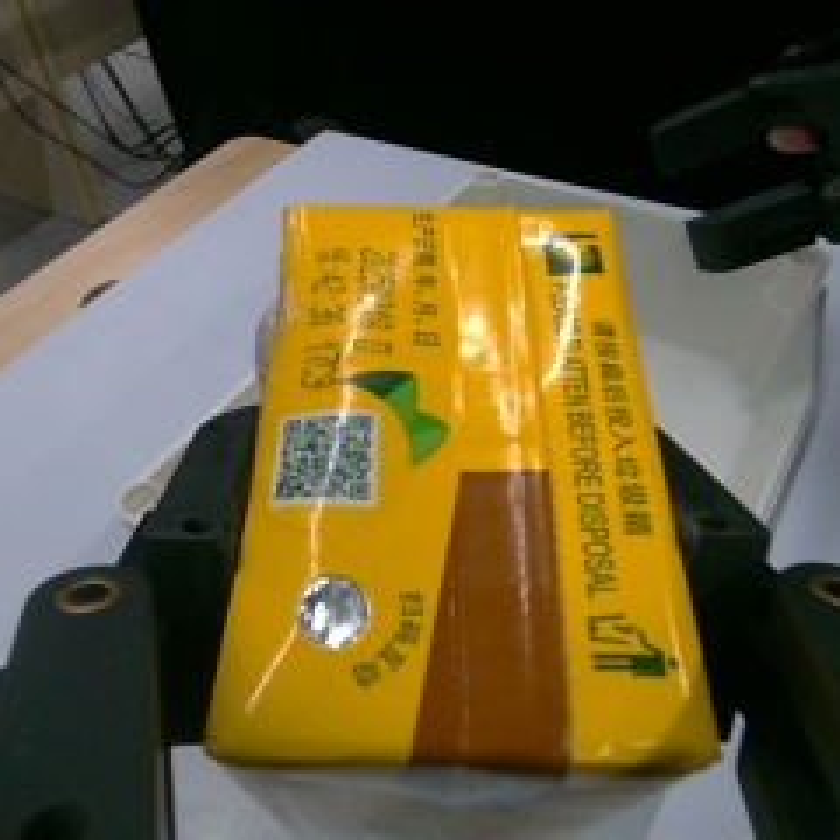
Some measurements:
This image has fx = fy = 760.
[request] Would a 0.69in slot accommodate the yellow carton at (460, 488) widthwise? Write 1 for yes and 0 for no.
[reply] 0
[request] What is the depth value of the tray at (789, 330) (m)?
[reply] I'd say 0.360m.
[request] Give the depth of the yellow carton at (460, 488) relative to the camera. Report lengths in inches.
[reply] I'd estimate 3.1in.
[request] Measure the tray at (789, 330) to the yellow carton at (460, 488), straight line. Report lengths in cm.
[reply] They're about 35.1cm apart.
